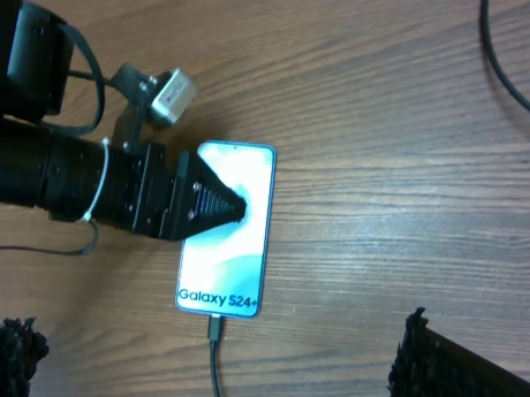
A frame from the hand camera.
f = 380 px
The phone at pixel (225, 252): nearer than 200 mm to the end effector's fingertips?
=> No
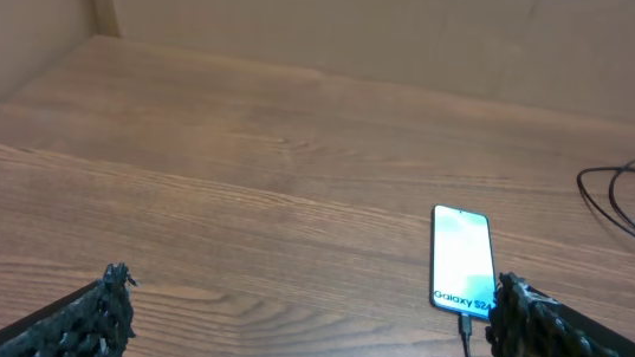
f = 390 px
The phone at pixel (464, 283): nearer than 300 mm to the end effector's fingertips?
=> No
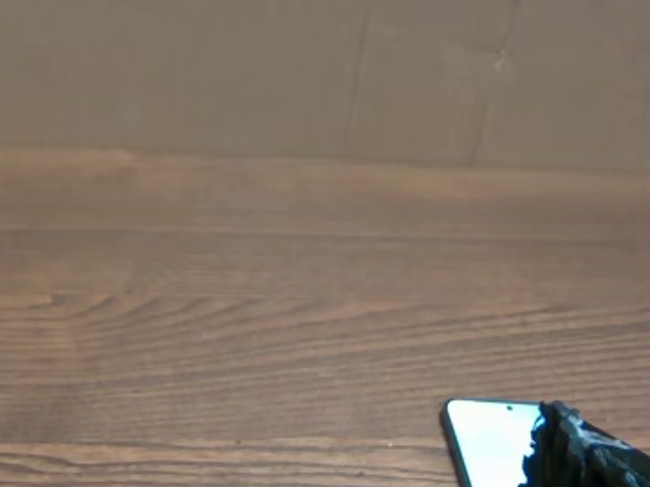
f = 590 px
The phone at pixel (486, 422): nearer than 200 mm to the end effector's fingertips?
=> No
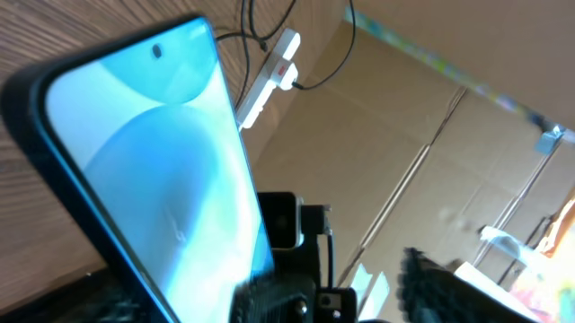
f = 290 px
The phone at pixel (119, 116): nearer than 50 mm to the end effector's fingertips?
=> No
